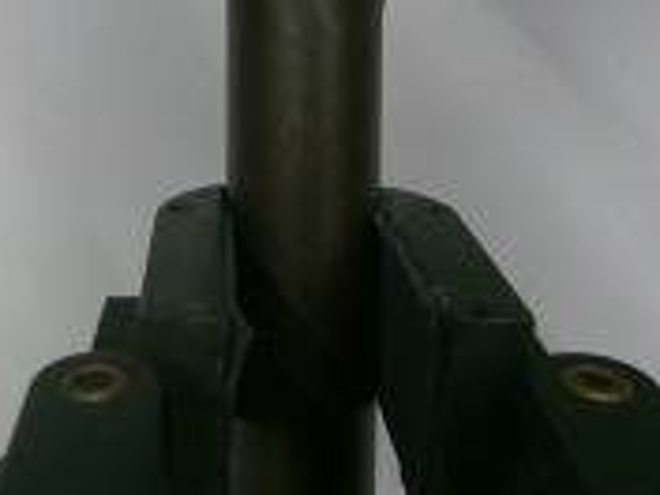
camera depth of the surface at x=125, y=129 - 172 millimeters.
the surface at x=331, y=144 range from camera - 80 millimeters.
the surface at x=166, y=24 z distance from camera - 179 millimeters.
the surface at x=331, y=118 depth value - 79 millimeters.
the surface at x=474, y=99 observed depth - 184 millimeters.
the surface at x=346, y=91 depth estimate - 79 millimeters.
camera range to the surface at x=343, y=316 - 85 millimeters.
